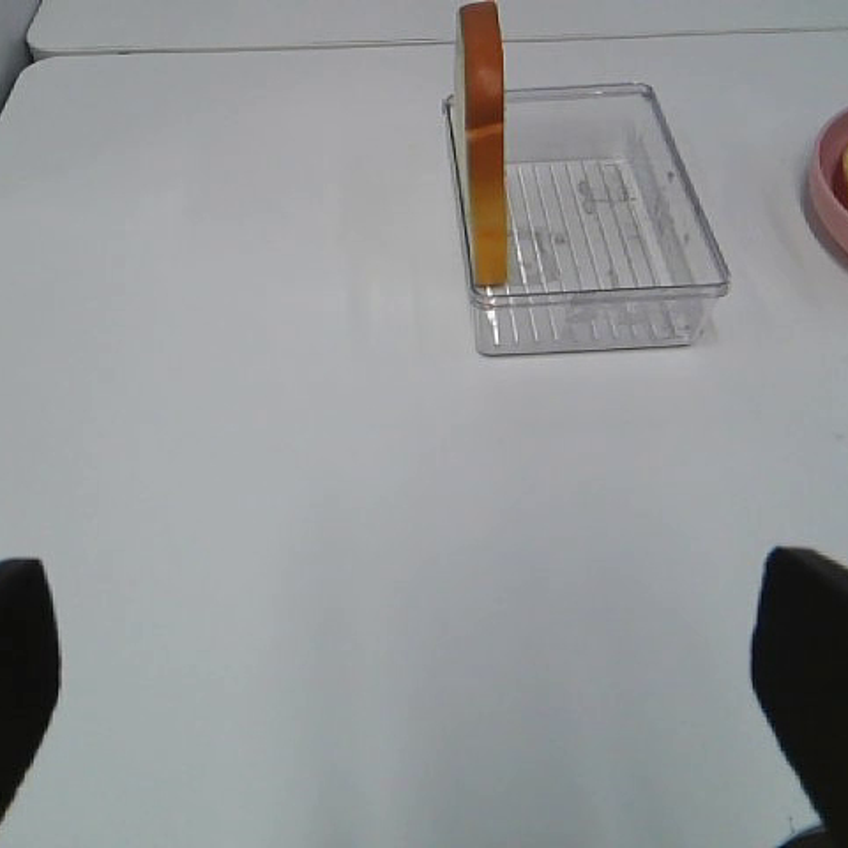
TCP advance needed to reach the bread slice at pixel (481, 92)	356 millimeters
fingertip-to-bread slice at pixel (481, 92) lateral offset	43 millimeters right
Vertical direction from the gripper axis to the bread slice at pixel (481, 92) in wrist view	Up
